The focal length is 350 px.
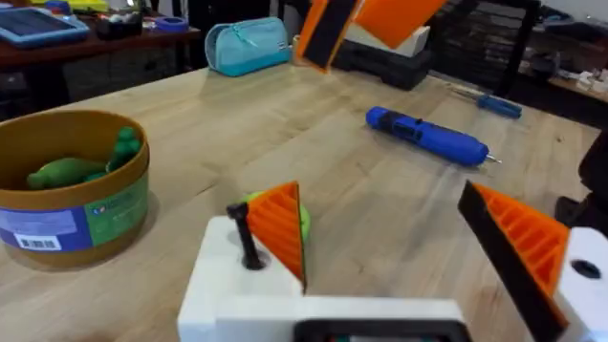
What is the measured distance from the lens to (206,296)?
4.47 inches

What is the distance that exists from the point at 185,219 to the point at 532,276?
0.330m

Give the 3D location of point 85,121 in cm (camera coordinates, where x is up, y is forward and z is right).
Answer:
(5.1, 36.1, -22.8)

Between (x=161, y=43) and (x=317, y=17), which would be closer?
(x=317, y=17)

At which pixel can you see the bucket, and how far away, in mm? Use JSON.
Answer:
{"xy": [71, 205], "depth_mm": 270}

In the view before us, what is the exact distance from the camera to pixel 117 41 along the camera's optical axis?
1.169 m

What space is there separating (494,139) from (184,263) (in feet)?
1.966

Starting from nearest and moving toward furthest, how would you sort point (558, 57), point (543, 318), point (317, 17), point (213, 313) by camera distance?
point (213, 313), point (543, 318), point (317, 17), point (558, 57)

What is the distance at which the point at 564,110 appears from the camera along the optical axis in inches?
51.57

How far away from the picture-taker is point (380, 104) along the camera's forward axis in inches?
28.82

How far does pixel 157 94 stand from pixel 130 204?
379mm

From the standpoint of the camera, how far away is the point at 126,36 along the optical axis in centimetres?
120.2

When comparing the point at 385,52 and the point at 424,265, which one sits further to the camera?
the point at 385,52

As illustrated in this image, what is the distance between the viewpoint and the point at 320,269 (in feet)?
1.161

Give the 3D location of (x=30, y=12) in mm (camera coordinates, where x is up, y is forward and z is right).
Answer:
(516, 1133, -893)

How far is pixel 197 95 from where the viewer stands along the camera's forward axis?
65.4cm

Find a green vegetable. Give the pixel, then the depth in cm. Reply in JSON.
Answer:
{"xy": [79, 170], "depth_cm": 34.0}

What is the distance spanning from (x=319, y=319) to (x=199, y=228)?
0.304 m

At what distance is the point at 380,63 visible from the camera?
2.733 ft
